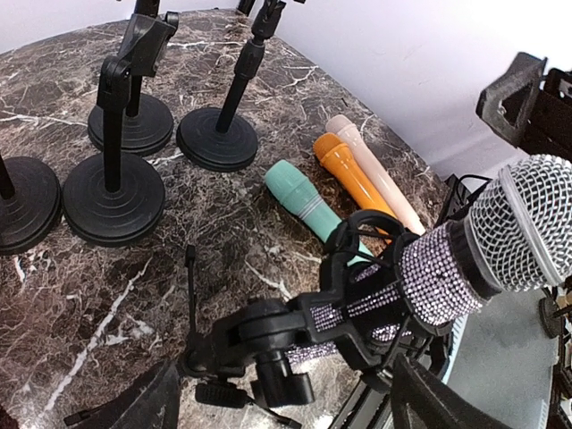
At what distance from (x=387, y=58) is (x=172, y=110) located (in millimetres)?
509

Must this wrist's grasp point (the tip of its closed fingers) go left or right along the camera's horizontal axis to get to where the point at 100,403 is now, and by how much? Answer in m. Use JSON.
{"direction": "left", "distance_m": 0.147}

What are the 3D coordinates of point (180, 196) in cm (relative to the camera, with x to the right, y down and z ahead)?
(-10.8, -2.2, 32.6)

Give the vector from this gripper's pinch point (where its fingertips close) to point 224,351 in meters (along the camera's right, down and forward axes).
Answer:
(-0.020, -0.008, 0.003)

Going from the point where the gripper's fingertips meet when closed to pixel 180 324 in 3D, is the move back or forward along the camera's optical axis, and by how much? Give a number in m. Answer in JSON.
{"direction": "forward", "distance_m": 0.163}

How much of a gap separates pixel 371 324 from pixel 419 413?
0.052 metres

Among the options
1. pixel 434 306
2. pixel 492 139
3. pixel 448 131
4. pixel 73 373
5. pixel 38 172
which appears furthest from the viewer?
pixel 448 131

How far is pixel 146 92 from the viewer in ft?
1.285

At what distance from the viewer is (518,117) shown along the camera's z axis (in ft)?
0.496

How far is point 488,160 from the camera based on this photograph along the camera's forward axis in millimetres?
585

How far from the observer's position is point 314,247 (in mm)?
364

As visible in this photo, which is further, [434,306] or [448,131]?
[448,131]

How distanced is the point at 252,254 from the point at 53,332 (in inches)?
8.48

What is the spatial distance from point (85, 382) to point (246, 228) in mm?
229

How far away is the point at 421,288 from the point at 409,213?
359mm

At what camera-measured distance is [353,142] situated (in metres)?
0.459

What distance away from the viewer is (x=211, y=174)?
36.1 cm

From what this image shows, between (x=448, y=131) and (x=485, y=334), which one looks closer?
(x=485, y=334)

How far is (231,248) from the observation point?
12.55 inches

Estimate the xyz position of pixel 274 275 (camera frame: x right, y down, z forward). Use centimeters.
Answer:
(-0.4, 6.4, 32.3)

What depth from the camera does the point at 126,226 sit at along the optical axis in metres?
0.265

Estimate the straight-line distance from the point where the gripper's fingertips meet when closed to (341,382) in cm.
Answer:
23.4

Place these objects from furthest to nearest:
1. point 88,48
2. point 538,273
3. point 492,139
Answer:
point 492,139, point 88,48, point 538,273

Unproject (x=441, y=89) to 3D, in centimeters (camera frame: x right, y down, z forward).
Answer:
(36.4, -28.1, 57.8)

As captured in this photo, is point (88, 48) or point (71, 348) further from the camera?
point (88, 48)

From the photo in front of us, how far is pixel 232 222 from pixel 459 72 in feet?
1.894

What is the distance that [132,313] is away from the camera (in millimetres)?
242
